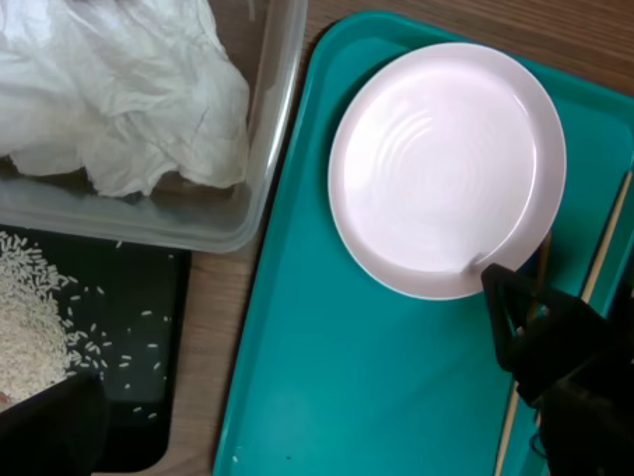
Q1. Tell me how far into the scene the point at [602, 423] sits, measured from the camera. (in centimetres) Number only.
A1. 7.5

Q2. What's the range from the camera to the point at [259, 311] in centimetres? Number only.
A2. 34.5

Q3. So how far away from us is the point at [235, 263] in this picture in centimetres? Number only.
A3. 34.0

